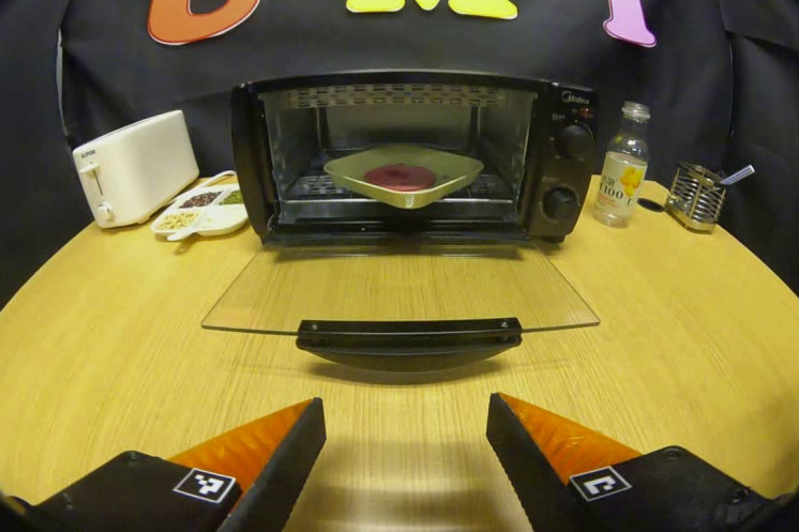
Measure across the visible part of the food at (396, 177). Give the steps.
Physical size ≈ 7.3 cm
Edge pixels: (363, 177), (435, 177)
Size in pixels = 435 − 363 = 72 px
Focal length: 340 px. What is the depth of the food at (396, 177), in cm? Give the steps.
Depth = focal length × physical size ÷ size in pixels = 340 × 7.3 ÷ 72 = 34.5 cm
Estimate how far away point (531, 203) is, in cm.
30.1
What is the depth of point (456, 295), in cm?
27.5
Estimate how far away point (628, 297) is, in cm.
26.8
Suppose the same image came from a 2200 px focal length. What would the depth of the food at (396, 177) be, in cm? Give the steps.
Depth = focal length × physical size ÷ size in pixels = 2200 × 7.3 ÷ 72 = 223.1 cm
